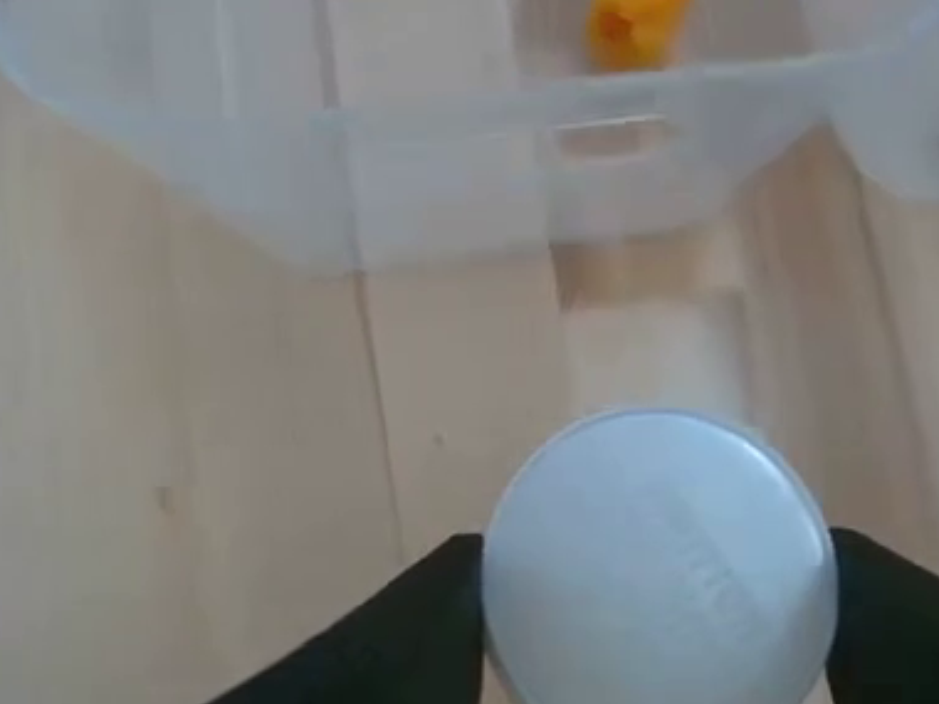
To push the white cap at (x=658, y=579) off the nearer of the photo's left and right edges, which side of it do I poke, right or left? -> left
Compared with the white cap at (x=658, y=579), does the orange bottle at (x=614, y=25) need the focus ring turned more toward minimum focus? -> no
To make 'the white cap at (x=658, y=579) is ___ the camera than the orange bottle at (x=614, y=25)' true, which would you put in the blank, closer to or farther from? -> closer to
